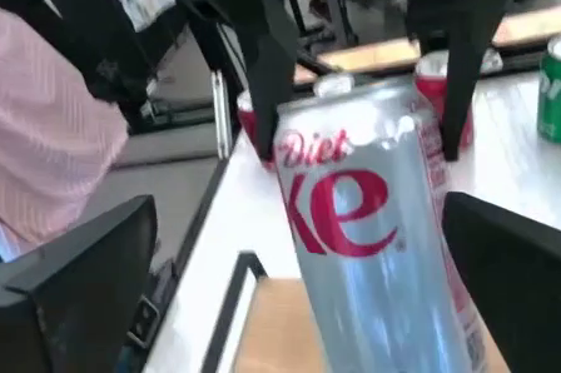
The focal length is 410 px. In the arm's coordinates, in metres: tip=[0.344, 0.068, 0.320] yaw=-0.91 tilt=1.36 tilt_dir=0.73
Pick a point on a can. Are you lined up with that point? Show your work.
Can: pixel (373, 223)
Going straight down, the gripper lands at: (355, 337)
Offset right in the image ≈ 0.017 m
Offset up in the image ≈ 0.017 m
Image right, in the arm's axes = (cos(yaw), sin(yaw)) = (cos(-0.91), sin(-0.91)) = (0.614, -0.790)
Image up, in the arm's axes = (-sin(yaw), cos(yaw)) = (0.790, 0.614)
Move = offset right · image right + offset up · image up = 0.017 · (0.614, -0.790) + 0.017 · (0.790, 0.614) = (0.024, -0.003) m
Goal = tip + move = (0.344, 0.068) + (0.024, -0.003) = (0.368, 0.065) m
Distance to move = √(0.024² + (-0.003)²) = 0.024 m
Lined up (within 0.02 m)? 0.024 ≥ 0.02, so no
